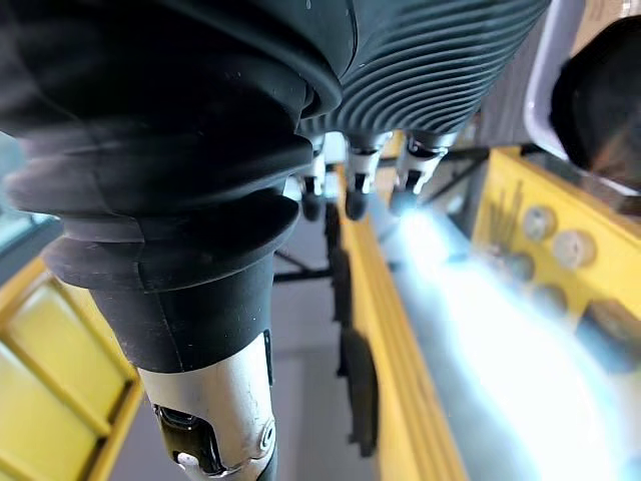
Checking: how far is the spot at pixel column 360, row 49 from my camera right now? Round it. Close to 7 cm.
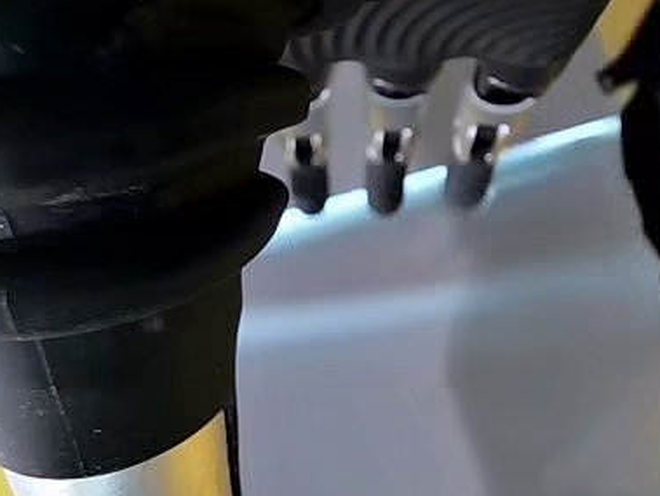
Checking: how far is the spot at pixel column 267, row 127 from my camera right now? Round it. Close to 7 cm.
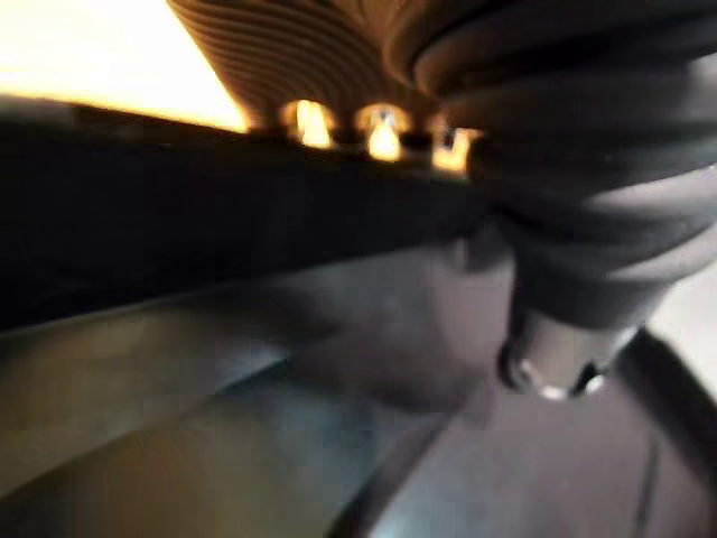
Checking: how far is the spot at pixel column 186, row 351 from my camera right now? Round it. Close to 9 cm.
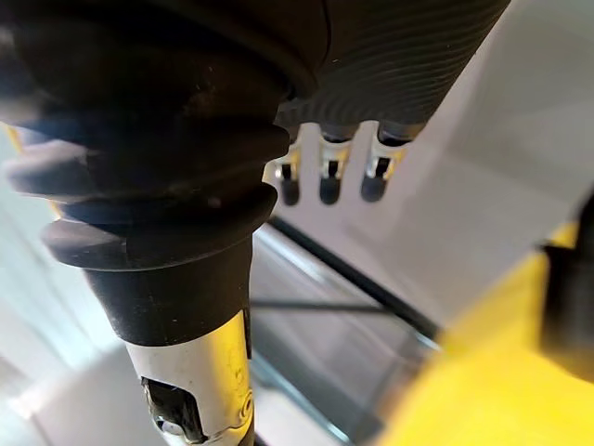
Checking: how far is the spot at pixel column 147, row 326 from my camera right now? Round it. Close to 8 cm.
